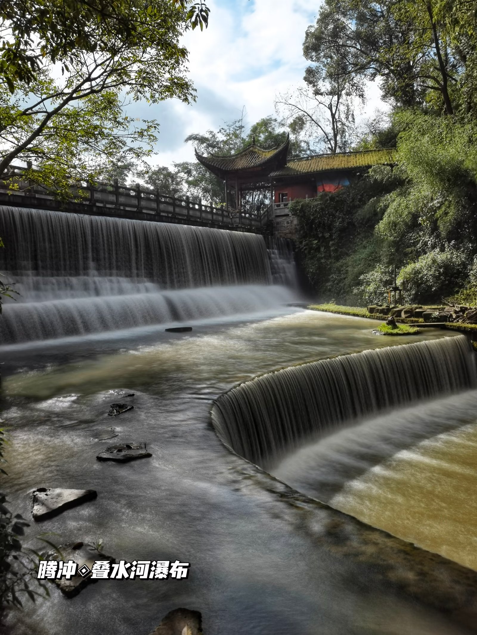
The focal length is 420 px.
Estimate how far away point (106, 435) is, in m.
4.418
